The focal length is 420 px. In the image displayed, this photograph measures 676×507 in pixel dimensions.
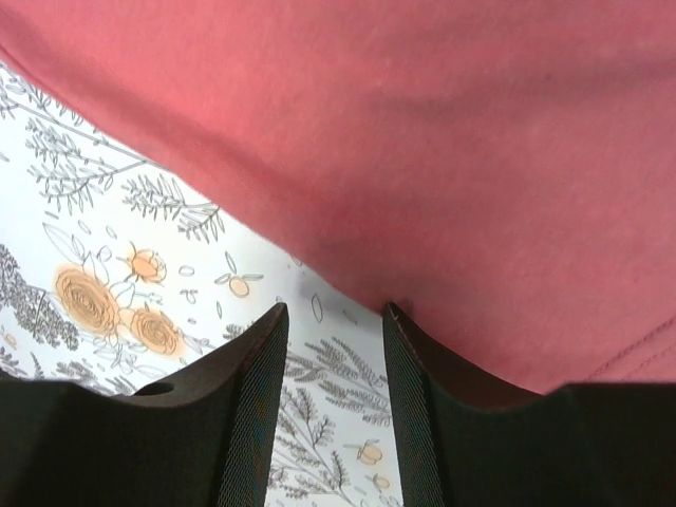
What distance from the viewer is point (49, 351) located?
24.7 centimetres

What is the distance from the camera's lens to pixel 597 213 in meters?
0.11

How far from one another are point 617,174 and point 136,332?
21.1 centimetres

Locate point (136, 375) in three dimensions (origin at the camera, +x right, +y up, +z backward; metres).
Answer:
(-0.111, -0.065, -0.227)

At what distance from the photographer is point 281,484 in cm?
22.8

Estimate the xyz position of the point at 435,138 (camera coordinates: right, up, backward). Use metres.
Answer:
(0.028, 0.034, -0.120)

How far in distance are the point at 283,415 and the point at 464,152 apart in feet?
0.49

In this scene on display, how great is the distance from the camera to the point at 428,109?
0.12 m

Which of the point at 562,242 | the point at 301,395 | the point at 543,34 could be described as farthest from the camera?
the point at 301,395

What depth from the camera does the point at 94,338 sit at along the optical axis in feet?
0.74

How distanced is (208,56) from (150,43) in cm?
2.1

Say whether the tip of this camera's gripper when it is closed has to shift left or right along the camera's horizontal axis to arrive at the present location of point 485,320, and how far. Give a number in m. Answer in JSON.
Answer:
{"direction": "right", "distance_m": 0.051}

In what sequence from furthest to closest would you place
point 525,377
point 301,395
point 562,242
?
point 301,395, point 525,377, point 562,242

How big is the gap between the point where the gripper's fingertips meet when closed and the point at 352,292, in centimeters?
1.0

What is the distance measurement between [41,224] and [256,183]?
12.4 cm

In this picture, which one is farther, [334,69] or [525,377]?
[525,377]

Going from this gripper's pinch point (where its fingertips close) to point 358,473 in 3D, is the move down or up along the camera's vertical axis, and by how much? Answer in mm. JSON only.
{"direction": "down", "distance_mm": 87}

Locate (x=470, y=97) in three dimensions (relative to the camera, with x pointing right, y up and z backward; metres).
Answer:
(0.036, 0.043, -0.112)

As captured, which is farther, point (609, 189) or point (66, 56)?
point (66, 56)

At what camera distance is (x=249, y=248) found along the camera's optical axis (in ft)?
0.53

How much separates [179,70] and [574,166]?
124 mm

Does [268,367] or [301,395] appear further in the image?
[301,395]

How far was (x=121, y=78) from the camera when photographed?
14.4cm

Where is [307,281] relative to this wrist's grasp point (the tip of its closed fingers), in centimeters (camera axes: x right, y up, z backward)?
(-1.0, 1.0, -1.0)

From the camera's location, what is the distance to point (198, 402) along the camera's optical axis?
0.06m

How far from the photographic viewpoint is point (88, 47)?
14.2cm

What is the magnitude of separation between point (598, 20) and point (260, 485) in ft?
0.44
